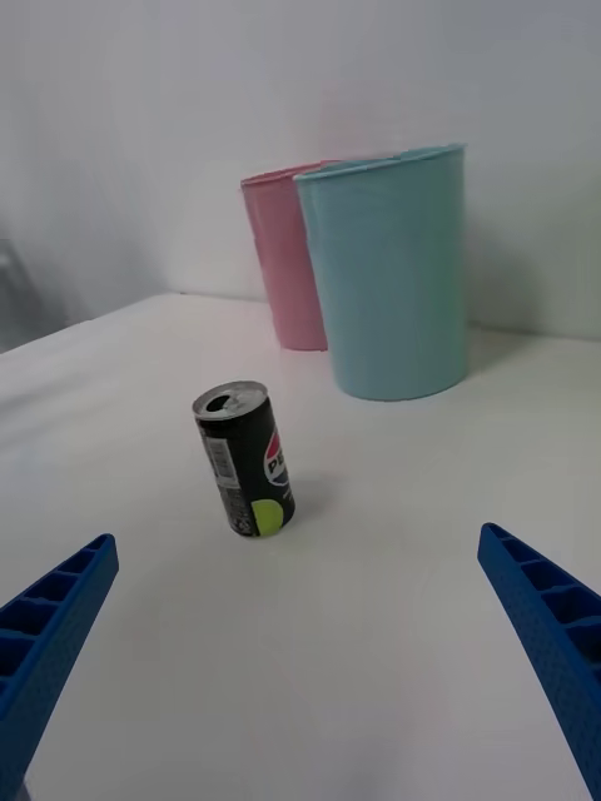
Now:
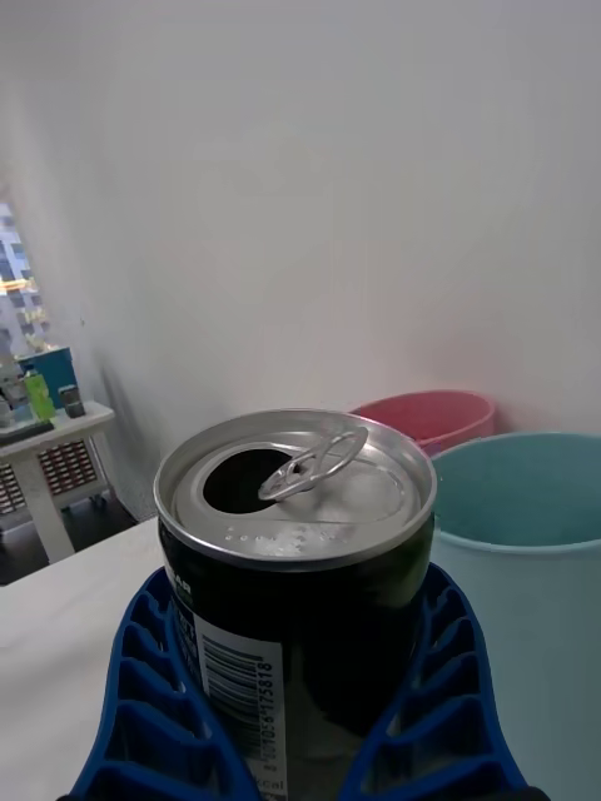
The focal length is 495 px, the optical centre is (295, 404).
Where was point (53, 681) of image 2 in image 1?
[0, 412]
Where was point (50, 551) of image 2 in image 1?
out of view
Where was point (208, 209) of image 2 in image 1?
[103, 0]
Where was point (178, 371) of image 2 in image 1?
[76, 202]
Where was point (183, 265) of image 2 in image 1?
[77, 74]
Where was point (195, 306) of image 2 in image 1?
[94, 120]
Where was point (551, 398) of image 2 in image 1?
[404, 148]
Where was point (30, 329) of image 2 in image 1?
out of view
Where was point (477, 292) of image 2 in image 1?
[353, 60]
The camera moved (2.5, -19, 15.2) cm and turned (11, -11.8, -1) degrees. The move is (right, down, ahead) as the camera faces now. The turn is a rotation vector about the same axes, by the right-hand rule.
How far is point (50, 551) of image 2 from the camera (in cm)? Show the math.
Same point in image 1: out of view, so can't triangulate
Estimated depth ≈ 191.3 cm
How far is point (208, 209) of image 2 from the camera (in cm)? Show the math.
Same point in image 1: (103, 0)
Lens distortion: too large to triangulate
Estimated depth ≈ 89.4 cm
